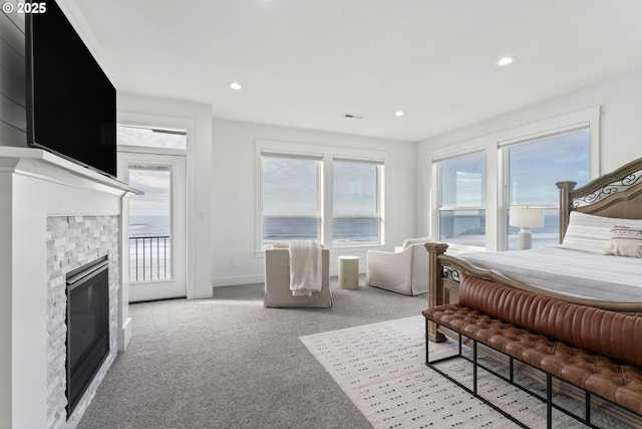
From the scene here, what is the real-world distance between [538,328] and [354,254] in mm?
4243

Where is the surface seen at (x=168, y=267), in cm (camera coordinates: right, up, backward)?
(-212, -74, -431)

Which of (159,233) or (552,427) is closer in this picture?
(552,427)

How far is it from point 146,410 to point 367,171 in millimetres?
5307

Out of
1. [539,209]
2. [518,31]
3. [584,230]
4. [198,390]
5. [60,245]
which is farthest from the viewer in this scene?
[539,209]

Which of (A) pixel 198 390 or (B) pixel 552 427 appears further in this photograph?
(A) pixel 198 390

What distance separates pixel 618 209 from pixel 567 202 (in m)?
0.51

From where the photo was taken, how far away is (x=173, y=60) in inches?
122

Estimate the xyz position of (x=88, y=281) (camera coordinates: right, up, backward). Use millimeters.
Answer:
(-1547, -448, -2068)

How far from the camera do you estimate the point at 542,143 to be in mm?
4355

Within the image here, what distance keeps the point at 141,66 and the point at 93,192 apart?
1.84m

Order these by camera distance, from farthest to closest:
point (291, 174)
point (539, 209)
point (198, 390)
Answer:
1. point (291, 174)
2. point (539, 209)
3. point (198, 390)

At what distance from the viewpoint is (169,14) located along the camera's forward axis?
238 centimetres

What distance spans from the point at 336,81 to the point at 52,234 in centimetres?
300

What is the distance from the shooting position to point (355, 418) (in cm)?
179

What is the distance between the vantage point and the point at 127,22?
248 centimetres

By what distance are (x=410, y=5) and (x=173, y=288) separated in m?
4.25

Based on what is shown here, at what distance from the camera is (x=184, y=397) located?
6.61ft

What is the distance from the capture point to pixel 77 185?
174cm

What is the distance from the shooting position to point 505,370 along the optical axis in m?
2.33

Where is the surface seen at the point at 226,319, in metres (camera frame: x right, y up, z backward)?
(-1.05, -1.17, -3.44)

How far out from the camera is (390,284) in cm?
465

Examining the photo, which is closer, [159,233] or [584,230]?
[584,230]
